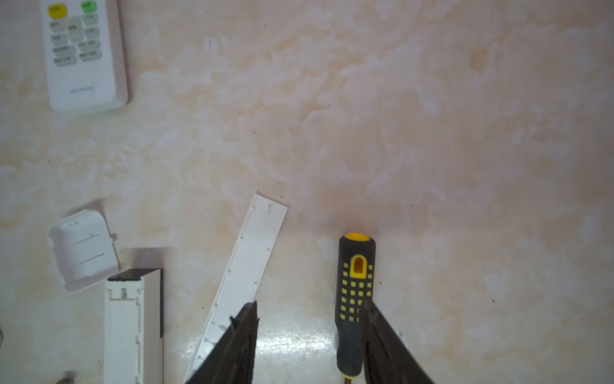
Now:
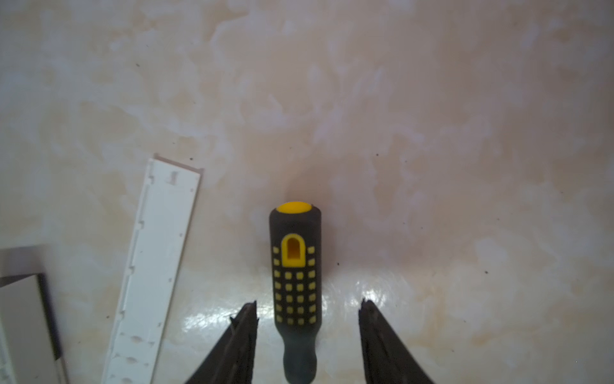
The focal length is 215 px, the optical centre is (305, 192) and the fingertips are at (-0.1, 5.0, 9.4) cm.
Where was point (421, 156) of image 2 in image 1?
[443, 209]
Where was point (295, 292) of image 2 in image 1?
[357, 297]
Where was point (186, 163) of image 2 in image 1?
[278, 199]
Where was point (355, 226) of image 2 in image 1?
[395, 255]
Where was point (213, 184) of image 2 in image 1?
[295, 215]
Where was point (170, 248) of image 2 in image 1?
[259, 259]
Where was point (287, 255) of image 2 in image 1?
[353, 269]
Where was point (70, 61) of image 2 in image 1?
[210, 126]
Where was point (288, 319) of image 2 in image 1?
[349, 317]
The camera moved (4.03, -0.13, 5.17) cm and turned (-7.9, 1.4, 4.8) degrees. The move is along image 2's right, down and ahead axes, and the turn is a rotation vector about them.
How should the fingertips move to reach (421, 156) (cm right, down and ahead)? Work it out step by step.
Match in image 1: (443, 209)
Lens distortion: small
Corrected for the turn = (443, 209) rotated by (7.9, -1.4, -4.8) degrees = (436, 168)
Parallax in x = 436 − 421 = 15 px
Pixels from centre = 436 − 305 = 131 px
Depth = (focal length × move right − pixels from centre × move ahead) / parallax = (215 × 4.03 − 131 × 5.17) / 15 = (866.45 − 677.27) / 15 = 189.18 / 15 = 12.6 cm
Right of the camera = (x − centre x) × depth / focal length = (421 − 305) × 12.6 / 215 = 6.8 cm
Down from the camera = (y − centre y) × depth / focal length = (156 − 192) × 12.6 / 215 = -2.1 cm
From the fingertips = (right, down, depth) − fingertips = (6.8, -2.1, 12.6) − (-0.1, 5.0, 9.4) = (6.9, -7.1, 3.2) cm
If I closed now, would that point be between the fingertips? no
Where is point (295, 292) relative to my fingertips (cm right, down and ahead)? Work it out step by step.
Match in image 1: (357, 297)
Lens distortion: small
Corrected for the turn = (357, 297) rotated by (7.9, -1.4, -4.8) degrees = (356, 258)
Parallax in x = 356 − 295 = 61 px
Pixels from centre = 356 − 305 = 51 px
Depth = (focal length × move right − pixels from centre × move ahead) / parallax = (215 × 4.03 − 51 × 5.17) / 61 = (866.45 − 263.67) / 61 = 602.78 / 61 = 9.9 cm
Right of the camera ≈ -0.4 cm
Down from the camera ≈ 4.3 cm
From the fingertips = (right, down, depth) − fingertips = (-0.4, 4.3, 9.9) − (-0.1, 5.0, 9.4) = (-0.3, -0.7, 0.5) cm
If I closed now, would that point be between the fingertips? maybe
